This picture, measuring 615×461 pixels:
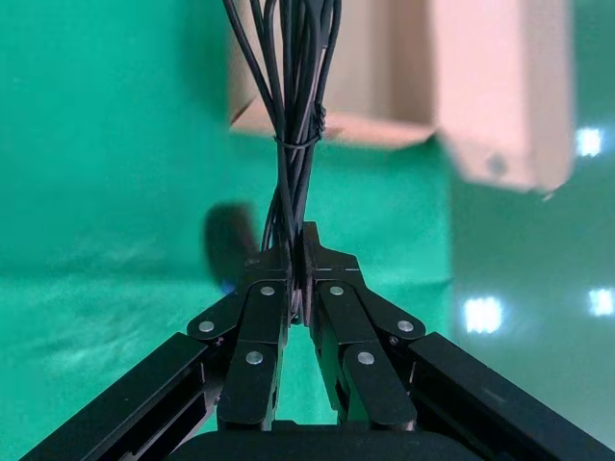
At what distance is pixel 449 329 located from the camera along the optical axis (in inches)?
17.87

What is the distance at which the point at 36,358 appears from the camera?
282 mm

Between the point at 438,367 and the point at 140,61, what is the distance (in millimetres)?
325

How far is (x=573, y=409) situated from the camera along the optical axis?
53.9cm

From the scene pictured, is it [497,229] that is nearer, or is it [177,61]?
[177,61]

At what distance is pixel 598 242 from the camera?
0.573 metres

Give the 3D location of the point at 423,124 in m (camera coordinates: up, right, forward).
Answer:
(0.095, 0.104, 0.389)

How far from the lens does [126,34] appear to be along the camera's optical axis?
0.318 m

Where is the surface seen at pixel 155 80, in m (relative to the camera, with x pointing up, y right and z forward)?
(0.120, -0.122, 0.327)

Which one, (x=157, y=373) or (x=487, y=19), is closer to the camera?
(x=157, y=373)

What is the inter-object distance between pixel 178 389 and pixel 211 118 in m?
0.296

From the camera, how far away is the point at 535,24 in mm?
503

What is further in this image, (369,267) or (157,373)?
(369,267)

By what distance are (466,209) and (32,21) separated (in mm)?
434

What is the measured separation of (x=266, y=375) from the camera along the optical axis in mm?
85

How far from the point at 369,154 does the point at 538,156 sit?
219mm

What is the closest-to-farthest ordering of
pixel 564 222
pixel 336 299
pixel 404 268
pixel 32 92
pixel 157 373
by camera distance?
pixel 157 373 < pixel 336 299 < pixel 32 92 < pixel 404 268 < pixel 564 222

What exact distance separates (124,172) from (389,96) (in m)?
0.258

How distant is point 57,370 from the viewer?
0.288 m

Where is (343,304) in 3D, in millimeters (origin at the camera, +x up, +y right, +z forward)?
(-19, 9, 110)

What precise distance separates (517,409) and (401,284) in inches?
13.83

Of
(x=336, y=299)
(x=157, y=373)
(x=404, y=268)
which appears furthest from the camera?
(x=404, y=268)

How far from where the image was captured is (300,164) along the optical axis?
14.2 centimetres
